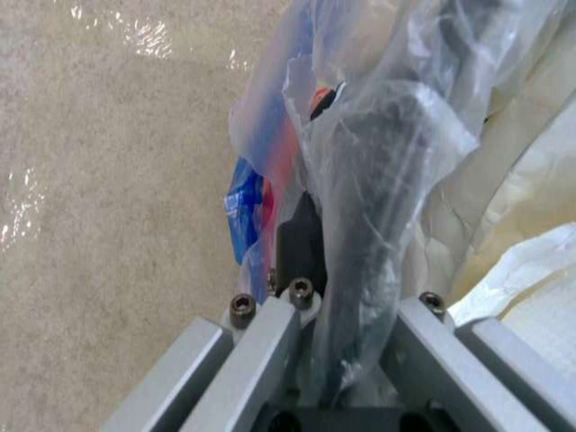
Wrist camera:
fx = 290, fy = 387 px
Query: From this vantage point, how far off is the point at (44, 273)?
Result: 34.5 cm
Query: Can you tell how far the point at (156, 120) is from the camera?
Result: 39.0 cm
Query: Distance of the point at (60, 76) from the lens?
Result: 37.7 cm
